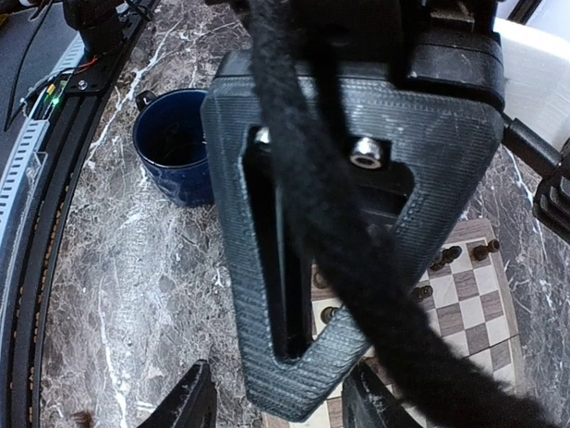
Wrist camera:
The camera is separated from pixel (x=193, y=92) by 268 mm.
The distance of pixel (x=181, y=394) from pixel (x=178, y=18) is about 540 mm.
Measured from the camera, pixel (x=178, y=18) is 436 mm away.
Comparing pixel (x=57, y=304) with pixel (x=278, y=312), the object at greater depth is pixel (x=57, y=304).
Pixel (x=181, y=394) has a depth from the camera of 70 mm.
The picture puts pixel (x=243, y=115) at a depth of 70 mm.
Pixel (x=60, y=402) is at a depth of 217 mm.
